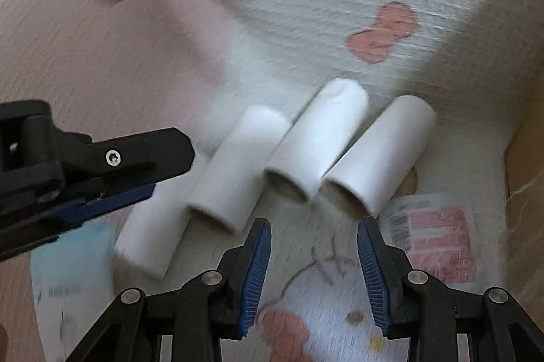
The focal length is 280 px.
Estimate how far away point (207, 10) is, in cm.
19.4
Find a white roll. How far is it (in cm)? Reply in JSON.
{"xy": [377, 163], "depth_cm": 15.8}
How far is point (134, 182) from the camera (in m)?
0.076
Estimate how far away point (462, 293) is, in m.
0.070
